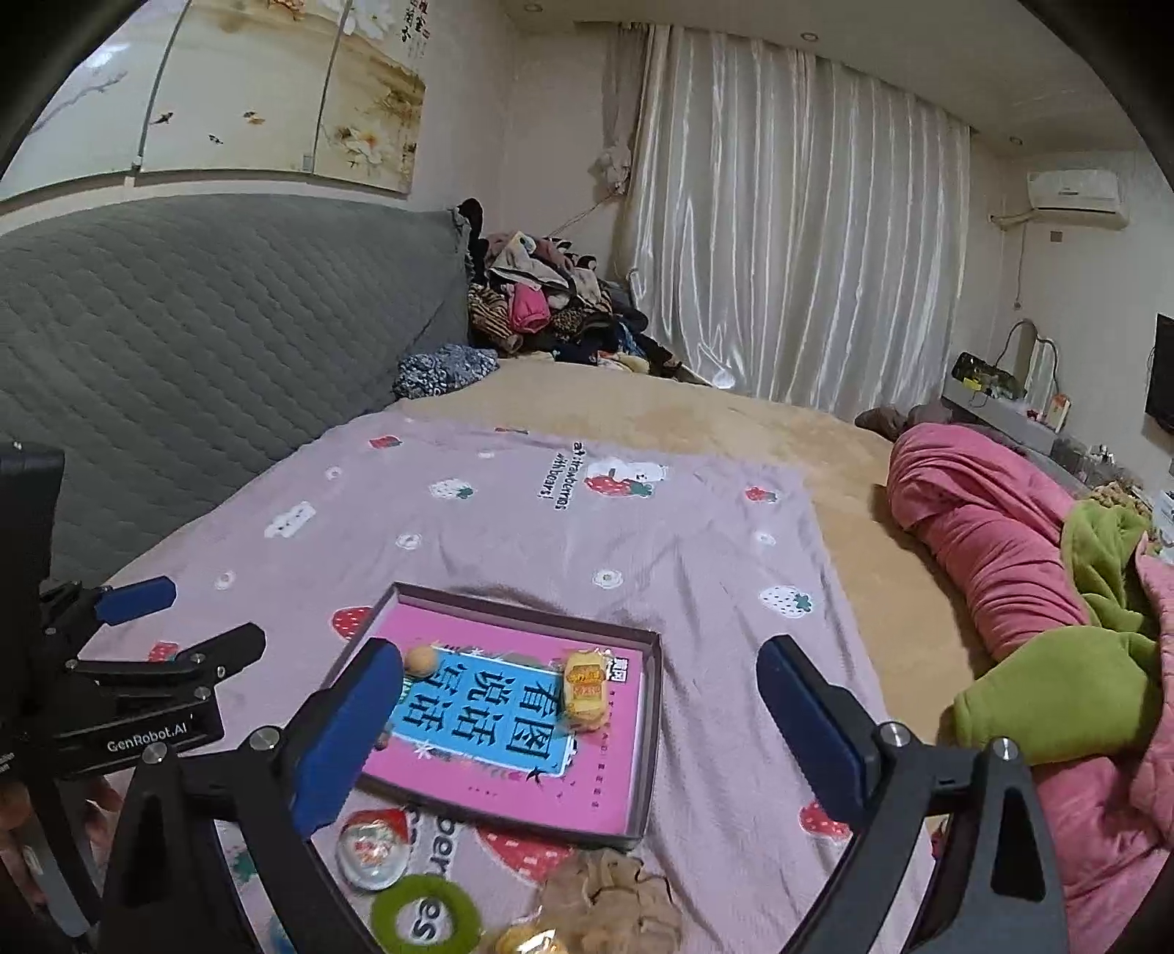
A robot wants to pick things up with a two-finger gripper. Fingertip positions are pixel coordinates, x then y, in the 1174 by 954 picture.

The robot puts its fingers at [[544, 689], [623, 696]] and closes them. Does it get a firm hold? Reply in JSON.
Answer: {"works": true}

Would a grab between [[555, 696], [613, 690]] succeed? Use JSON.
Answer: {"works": true}

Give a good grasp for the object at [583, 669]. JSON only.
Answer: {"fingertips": [[554, 692], [614, 693]]}

